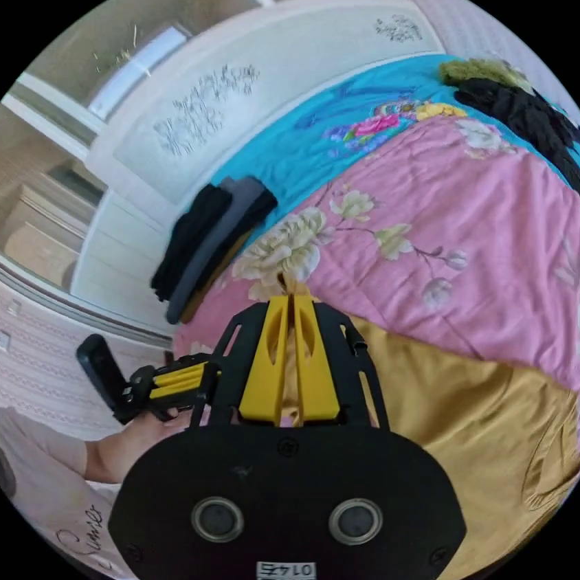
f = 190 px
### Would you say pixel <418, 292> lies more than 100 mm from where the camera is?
yes

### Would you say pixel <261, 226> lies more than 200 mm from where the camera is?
yes

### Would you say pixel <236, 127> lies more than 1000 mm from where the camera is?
no

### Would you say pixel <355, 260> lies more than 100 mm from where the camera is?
yes

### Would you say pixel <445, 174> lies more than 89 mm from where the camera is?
yes

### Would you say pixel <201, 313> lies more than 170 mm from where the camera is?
yes

